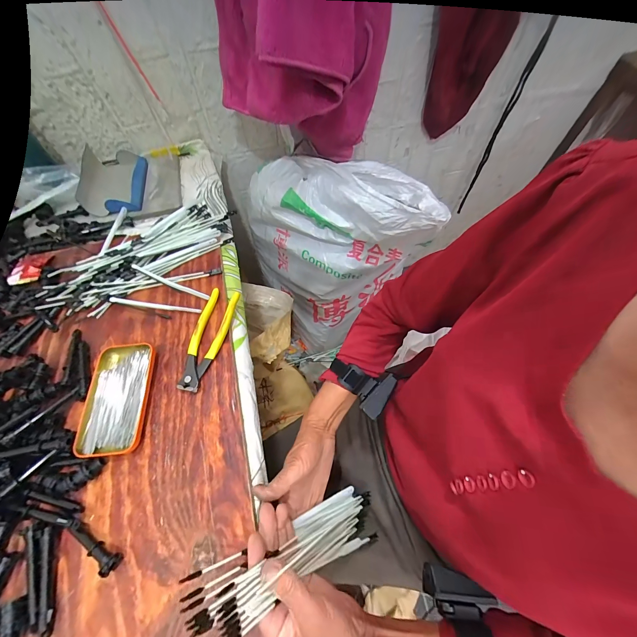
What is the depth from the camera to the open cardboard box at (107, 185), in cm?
59.7
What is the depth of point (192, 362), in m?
0.421
